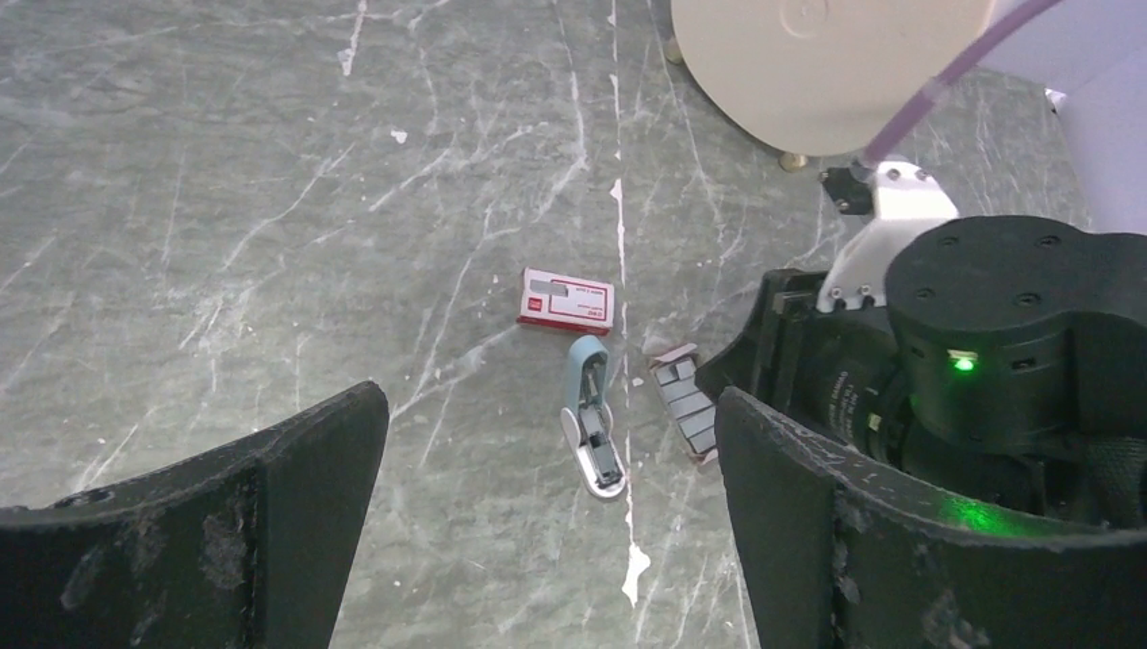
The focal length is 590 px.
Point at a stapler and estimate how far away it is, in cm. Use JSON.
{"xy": [587, 418], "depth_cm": 39.3}
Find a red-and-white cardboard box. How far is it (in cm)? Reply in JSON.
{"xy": [567, 303], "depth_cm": 42.1}
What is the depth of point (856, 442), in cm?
26.4
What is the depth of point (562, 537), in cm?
38.0
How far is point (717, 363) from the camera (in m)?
0.357
